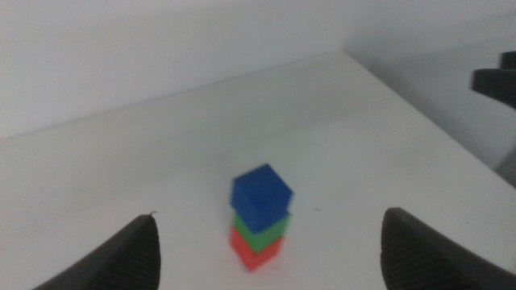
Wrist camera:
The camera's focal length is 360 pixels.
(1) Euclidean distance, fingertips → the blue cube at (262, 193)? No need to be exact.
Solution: roughly 29 cm
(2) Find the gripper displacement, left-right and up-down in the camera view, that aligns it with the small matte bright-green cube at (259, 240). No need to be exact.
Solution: left 0 cm / down 20 cm
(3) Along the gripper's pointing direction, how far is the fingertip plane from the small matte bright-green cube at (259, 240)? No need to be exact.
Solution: roughly 27 cm
